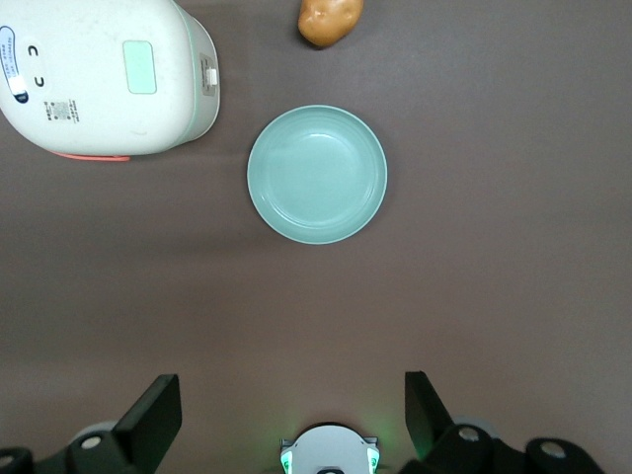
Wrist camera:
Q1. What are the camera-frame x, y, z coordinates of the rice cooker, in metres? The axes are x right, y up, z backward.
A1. -0.202, 0.145, -0.346

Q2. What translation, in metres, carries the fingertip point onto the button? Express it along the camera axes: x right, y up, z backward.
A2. -0.153, 0.208, -0.189

